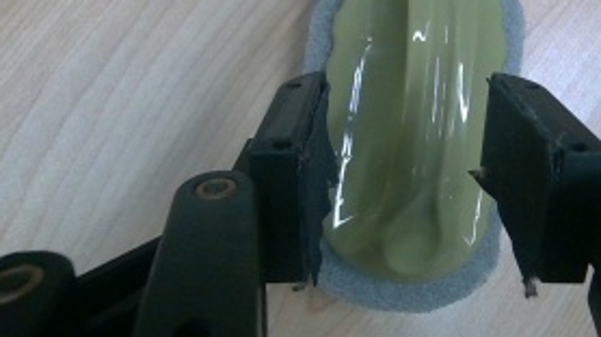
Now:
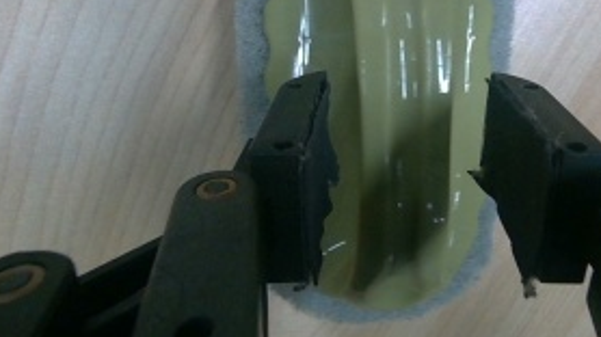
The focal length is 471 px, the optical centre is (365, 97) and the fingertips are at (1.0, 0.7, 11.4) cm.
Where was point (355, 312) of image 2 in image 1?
[369, 292]
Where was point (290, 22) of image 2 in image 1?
[354, 26]
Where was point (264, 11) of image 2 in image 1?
[334, 19]
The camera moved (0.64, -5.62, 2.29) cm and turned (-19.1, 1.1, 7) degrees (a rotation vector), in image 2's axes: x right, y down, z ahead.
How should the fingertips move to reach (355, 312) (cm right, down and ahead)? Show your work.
In image 1: (369, 292)
Lens distortion: small
Without the rotation = (369, 292) rotated by (19.1, -1.1, -7) degrees = (373, 124)
Disparity in y = 124 - 312 = -188 px
Pixels from centre = 124 - 97 = 27 px
Depth = (focal length × move down - pixels from centre × move ahead) / disparity = (471 × (-5.62) - 27 × 2.29) / (-188) = (-2647.02 - 61.83) / (-188) = -2708.85 / (-188) = 14.4 cm
Right of the camera = (x - centre x) × depth / focal length = (355 - 365) × 14.4 / 471 = -0.3 cm
Down from the camera = (y - centre y) × depth / focal length = (312 - 97) × 14.4 / 471 = 6.6 cm
Offset = (right, down, depth) - fingertips = (-0.3, 6.6, 14.4) - (1.0, 0.7, 11.4) = (-1.3, 5.9, 3.0) cm
Between the fingers? no
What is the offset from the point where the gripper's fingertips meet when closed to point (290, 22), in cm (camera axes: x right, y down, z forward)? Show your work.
In image 1: (354, 26)
Lens distortion: small
Without the rotation = (354, 26) rotated by (19.1, -1.1, -7) degrees = (323, -147)
Disparity in y = -147 - 22 = -169 px
Pixels from centre = -147 - 97 = -244 px
Depth = (focal length × move down - pixels from centre × move ahead) / disparity = (471 × (-5.62) - (-244) × 2.29) / (-169) = (-2647.02 - (-558.76)) / (-169) = -2088.26 / (-169) = 12.4 cm
Right of the camera = (x - centre x) × depth / focal length = (290 - 365) × 12.4 / 471 = -2.0 cm
Down from the camera = (y - centre y) × depth / focal length = (22 - 97) × 12.4 / 471 = -2.0 cm
Offset = (right, down, depth) - fingertips = (-2.0, -2.0, 12.4) - (1.0, 0.7, 11.4) = (-3.0, -2.7, 1.0) cm
Between the fingers? no
